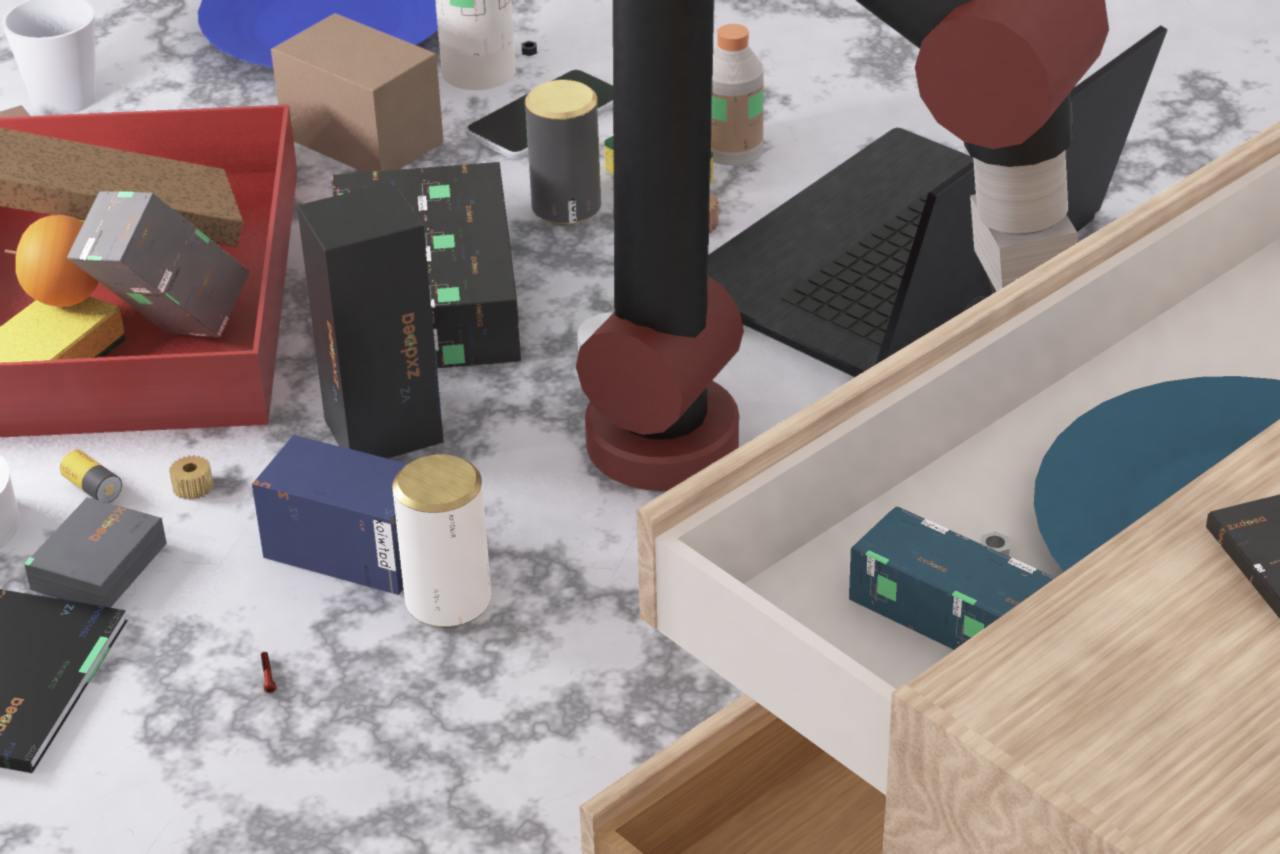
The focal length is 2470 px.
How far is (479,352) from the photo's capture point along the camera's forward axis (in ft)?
6.981

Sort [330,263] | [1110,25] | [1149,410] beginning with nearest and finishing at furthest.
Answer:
1. [1149,410]
2. [330,263]
3. [1110,25]

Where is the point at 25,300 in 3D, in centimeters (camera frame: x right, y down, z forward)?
(-55.4, -11.4, 222.5)

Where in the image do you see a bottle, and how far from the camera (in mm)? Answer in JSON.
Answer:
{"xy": [736, 98], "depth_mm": 2336}

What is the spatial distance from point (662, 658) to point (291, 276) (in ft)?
2.009

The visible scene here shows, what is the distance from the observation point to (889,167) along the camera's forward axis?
7.711 feet

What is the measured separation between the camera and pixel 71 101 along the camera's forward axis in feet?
8.127

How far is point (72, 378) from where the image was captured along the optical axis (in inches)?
80.23

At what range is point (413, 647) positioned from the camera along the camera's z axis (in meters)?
1.858

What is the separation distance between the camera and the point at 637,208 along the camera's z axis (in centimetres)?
185.9

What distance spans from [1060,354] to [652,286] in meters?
0.493

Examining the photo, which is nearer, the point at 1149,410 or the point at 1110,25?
the point at 1149,410

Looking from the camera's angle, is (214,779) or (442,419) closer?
(214,779)

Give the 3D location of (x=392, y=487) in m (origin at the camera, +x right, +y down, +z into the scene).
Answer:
(-0.189, 0.046, 1.887)

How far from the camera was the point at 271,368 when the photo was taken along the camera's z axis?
2117 millimetres

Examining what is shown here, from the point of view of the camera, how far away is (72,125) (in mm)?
2344

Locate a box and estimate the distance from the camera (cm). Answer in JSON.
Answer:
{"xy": [159, 263], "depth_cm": 207.9}

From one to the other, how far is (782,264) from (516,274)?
0.242 metres

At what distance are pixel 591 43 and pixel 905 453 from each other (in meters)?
1.260
